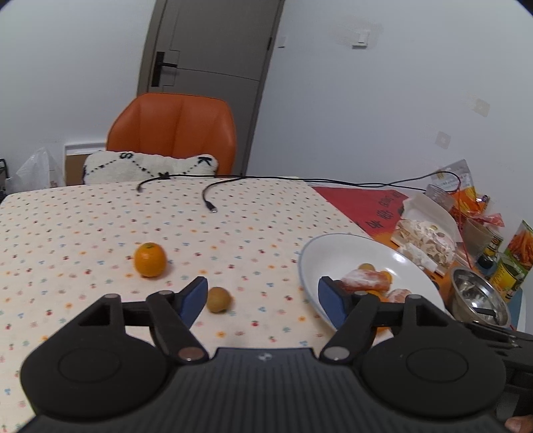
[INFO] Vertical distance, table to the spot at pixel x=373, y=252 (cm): 2.9
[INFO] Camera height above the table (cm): 20.3
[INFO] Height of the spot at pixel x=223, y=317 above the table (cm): 0.0
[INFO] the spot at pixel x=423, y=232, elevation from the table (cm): 5.3
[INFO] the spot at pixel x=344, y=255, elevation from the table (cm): 2.1
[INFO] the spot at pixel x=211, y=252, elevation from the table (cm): 0.0
